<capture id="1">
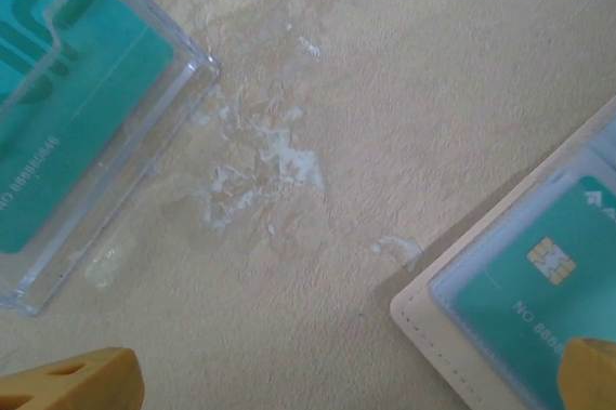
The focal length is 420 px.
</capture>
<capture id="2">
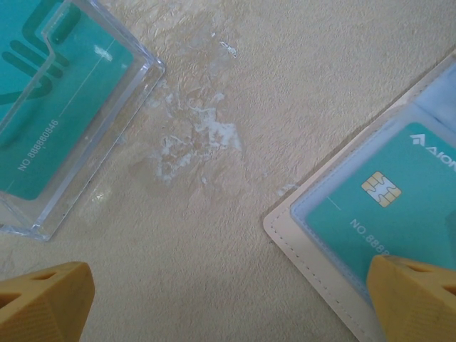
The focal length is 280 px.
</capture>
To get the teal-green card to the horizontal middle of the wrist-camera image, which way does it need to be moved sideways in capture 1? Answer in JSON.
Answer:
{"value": "left"}
